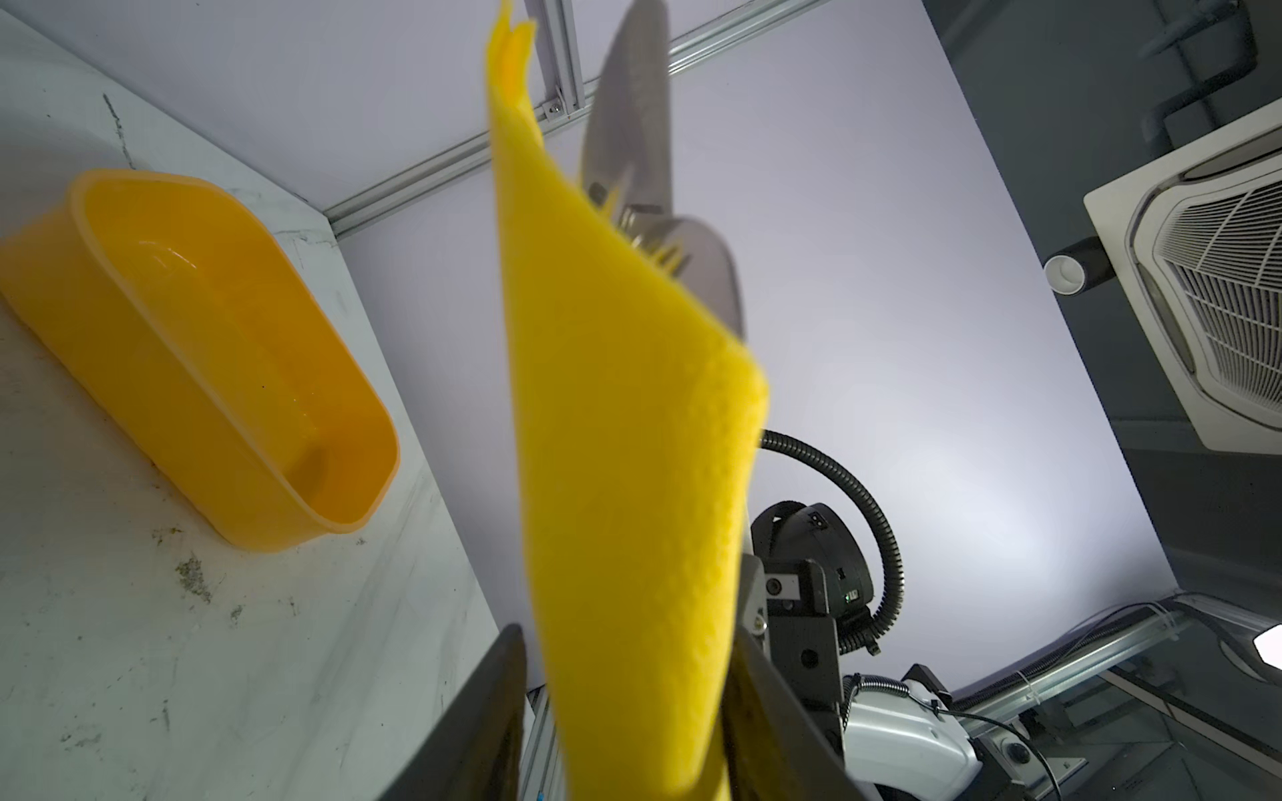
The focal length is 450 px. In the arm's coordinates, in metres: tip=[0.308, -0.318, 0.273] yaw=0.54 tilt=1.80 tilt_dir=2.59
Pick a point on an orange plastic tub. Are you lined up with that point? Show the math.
Orange plastic tub: pixel (149, 279)
Going straight down, the gripper lands: below the picture
Offset right in the picture ≈ -0.278 m
Offset up in the picture ≈ 0.220 m
Picture right, in the arm's axes = (cos(yaw), sin(yaw)) = (cos(0.54), sin(0.54)) = (0.858, 0.514)
Picture up, in the arm's axes = (-sin(yaw), cos(yaw)) = (-0.514, 0.858)
Move = offset right * picture right + offset up * picture up = -0.278 * (0.858, 0.514) + 0.220 * (-0.514, 0.858) = (-0.352, 0.046) m
New position = tip + move = (0.308, -0.318) + (-0.352, 0.046) = (-0.044, -0.272) m
Distance to move = sqrt((-0.352)^2 + 0.046^2) = 0.355 m
Lined up (within 0.02 m)? 0.355 >= 0.02, so no
